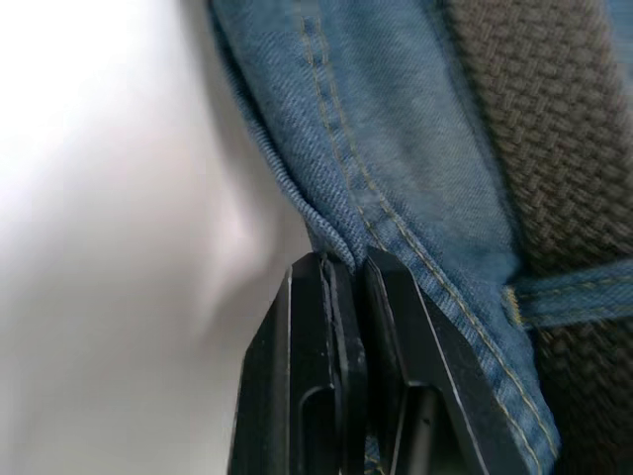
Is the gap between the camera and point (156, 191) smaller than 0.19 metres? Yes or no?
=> Yes
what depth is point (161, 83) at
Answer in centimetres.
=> 10.6
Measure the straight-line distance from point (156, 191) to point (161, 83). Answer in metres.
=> 0.030
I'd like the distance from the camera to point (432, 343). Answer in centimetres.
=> 6.2
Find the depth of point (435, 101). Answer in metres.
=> 0.116
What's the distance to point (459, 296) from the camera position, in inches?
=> 3.6
